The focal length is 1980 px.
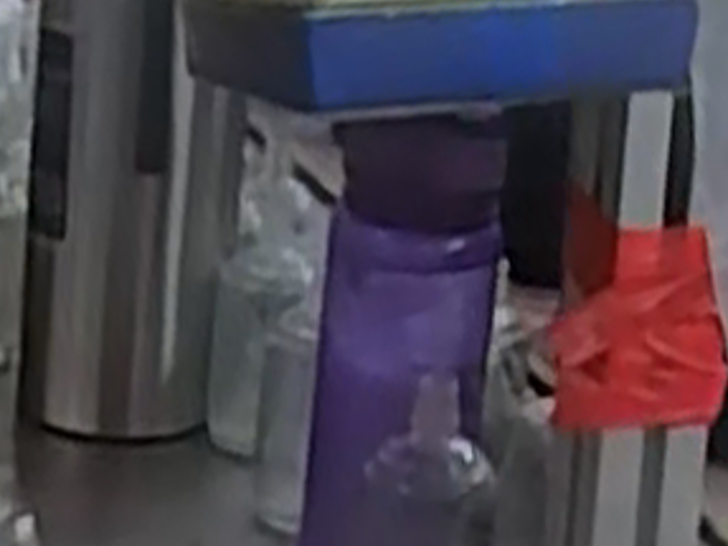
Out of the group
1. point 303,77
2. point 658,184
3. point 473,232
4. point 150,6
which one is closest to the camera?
point 303,77

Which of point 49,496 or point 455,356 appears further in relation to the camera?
point 49,496

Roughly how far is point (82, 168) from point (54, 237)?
41 millimetres

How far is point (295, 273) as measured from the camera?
3.257 ft

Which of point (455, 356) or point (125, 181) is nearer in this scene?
point (455, 356)

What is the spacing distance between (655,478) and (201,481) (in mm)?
356

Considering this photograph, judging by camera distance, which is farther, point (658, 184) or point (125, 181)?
point (125, 181)

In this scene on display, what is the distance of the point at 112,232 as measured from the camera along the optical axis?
3.257 feet

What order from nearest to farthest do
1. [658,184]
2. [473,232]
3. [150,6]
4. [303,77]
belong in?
[303,77] → [658,184] → [473,232] → [150,6]

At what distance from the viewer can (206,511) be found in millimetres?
942

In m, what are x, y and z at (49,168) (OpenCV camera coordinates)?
(-0.158, -0.053, 0.999)

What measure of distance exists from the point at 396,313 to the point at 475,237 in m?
0.059

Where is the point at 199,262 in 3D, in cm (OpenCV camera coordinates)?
(-8.4, -0.5, 100.8)

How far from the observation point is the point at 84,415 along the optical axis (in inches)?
39.84

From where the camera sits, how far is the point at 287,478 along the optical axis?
3.121ft

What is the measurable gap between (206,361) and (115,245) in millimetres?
76

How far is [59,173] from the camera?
99.4cm

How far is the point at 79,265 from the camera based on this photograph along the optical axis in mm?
1002

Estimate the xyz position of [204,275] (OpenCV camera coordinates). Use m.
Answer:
(-0.081, 0.001, 1.009)

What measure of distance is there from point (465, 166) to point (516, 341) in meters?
0.168

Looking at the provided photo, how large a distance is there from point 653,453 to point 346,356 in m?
0.222

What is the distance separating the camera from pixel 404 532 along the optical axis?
2.584 feet

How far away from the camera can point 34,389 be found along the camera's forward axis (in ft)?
3.326
